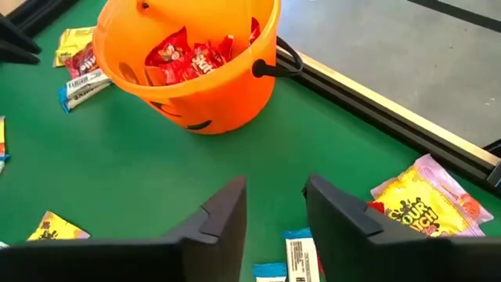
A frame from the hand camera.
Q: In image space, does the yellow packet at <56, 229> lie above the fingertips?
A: no
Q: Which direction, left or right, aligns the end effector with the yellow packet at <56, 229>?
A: left
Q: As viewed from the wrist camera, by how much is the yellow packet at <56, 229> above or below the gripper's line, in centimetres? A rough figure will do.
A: 15 down
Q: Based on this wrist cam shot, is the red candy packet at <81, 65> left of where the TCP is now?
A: yes
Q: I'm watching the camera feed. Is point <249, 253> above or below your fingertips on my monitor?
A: below
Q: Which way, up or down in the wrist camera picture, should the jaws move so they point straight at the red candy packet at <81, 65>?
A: up
